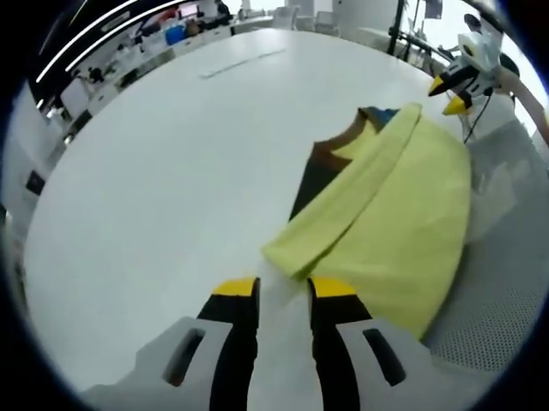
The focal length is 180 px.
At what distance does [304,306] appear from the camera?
125mm

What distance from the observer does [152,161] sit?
8.41 inches

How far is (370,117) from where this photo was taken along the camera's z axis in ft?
0.75

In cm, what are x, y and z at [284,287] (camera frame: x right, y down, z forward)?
(0.2, 6.9, 13.4)

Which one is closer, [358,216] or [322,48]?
[358,216]

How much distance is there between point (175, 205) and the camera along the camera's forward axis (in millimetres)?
176

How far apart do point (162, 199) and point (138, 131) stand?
223 millimetres

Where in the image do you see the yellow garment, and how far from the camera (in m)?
(403,222), 0.147 m

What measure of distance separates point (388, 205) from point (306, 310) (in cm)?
12.3

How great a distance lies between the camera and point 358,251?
0.14 meters

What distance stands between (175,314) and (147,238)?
0.09 m

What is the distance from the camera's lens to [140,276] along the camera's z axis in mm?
136

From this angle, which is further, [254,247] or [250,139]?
[250,139]

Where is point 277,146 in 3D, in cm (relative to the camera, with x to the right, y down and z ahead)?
(-0.5, -6.4, 20.7)

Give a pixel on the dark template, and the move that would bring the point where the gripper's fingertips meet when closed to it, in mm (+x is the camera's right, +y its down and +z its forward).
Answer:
[310, 175], offset (32, -76, 55)

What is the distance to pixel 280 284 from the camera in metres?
0.14

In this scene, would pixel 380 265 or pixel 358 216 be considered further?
pixel 358 216

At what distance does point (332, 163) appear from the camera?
7.31 inches

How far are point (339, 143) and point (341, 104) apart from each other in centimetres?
10.1
